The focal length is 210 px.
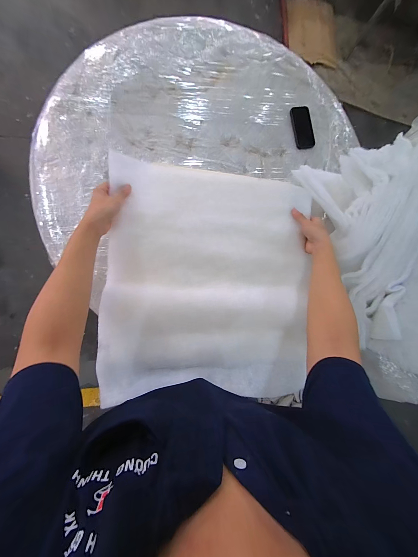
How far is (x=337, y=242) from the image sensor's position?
62.0cm

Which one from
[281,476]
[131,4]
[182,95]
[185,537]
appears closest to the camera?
[185,537]

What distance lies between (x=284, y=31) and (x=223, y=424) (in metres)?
2.549

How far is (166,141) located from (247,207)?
0.388 meters

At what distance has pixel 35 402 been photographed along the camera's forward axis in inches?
9.58

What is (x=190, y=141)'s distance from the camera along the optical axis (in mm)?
721

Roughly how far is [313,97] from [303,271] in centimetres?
70.8

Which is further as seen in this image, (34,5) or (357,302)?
(34,5)

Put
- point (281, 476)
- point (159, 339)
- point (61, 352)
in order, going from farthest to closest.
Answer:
point (159, 339)
point (61, 352)
point (281, 476)

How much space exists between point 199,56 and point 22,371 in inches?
39.66

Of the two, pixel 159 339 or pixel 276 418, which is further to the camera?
pixel 159 339

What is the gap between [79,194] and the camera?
64.1cm

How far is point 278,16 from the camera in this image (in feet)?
5.371

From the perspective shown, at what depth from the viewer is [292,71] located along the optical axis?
0.769 metres

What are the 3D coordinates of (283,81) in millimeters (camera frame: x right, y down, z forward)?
(270, -712, 767)

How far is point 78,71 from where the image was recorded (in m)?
0.655

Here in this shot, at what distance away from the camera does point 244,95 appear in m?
0.746

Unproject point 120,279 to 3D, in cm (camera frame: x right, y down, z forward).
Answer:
(-20.4, 0.3, 48.8)

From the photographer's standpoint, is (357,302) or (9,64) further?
(9,64)

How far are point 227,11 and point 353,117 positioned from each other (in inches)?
51.89

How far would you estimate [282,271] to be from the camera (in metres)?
0.562

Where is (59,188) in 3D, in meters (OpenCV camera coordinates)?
(-0.446, -0.268, 0.632)

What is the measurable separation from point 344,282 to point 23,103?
2.014 metres
